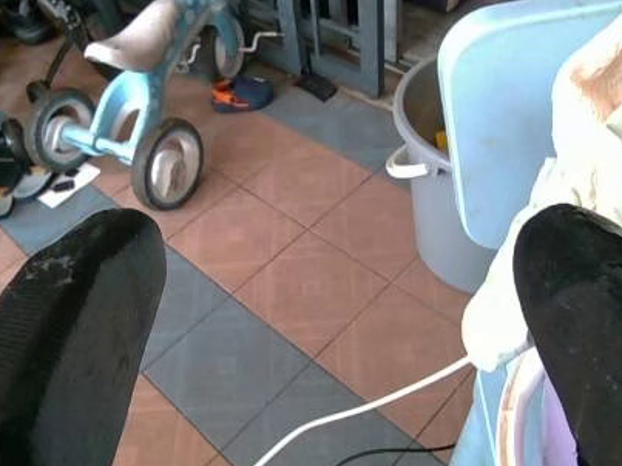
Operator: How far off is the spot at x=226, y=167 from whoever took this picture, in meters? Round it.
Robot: It's roughly 1.21m from the lens.
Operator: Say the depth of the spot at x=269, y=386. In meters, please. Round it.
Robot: That's 0.92m.
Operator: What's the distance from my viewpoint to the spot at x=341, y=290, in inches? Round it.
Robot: 40in from the camera.
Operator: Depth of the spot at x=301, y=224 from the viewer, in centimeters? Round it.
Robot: Maybe 110cm.
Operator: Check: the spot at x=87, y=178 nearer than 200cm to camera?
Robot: yes
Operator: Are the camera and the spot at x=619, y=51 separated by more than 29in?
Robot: no
